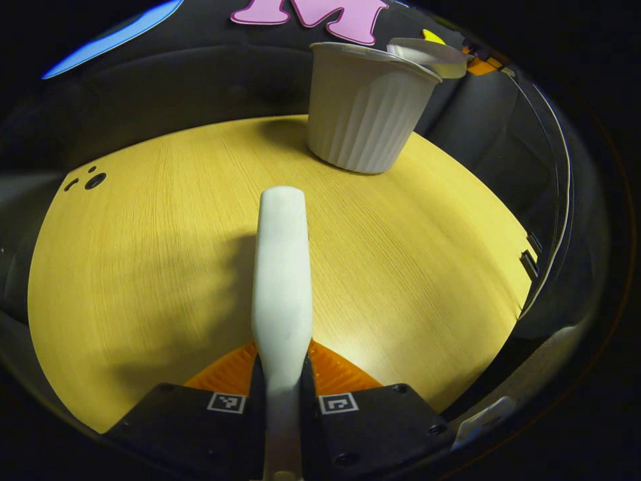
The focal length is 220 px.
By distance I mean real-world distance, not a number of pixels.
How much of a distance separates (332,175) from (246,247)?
200mm

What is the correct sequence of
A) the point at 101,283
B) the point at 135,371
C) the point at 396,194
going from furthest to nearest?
the point at 396,194 → the point at 101,283 → the point at 135,371

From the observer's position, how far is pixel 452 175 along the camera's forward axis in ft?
1.550

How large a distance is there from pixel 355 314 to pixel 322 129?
1.003ft

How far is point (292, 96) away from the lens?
399mm

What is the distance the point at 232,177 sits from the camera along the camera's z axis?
28.3 centimetres

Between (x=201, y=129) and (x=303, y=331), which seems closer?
(x=303, y=331)

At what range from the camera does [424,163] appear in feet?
1.525

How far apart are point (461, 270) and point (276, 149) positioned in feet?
1.264

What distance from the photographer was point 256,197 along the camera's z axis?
0.878ft

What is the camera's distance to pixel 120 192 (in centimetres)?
21.9

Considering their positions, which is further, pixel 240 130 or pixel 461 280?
pixel 240 130

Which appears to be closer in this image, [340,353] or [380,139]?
[340,353]

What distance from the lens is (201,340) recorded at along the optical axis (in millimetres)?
148

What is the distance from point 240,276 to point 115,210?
0.760 feet

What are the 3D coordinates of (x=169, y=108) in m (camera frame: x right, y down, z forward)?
(-0.280, -0.309, 0.266)

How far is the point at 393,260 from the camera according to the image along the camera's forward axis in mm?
252

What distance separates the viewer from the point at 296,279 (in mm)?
123

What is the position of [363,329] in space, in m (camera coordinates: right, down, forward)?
(0.046, 0.098, 0.192)

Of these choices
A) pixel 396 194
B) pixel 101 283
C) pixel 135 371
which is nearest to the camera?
pixel 135 371

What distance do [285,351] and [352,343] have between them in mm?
101

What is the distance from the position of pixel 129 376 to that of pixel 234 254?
19.1 centimetres

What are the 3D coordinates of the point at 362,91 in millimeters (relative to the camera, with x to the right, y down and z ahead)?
(70, -225, 219)
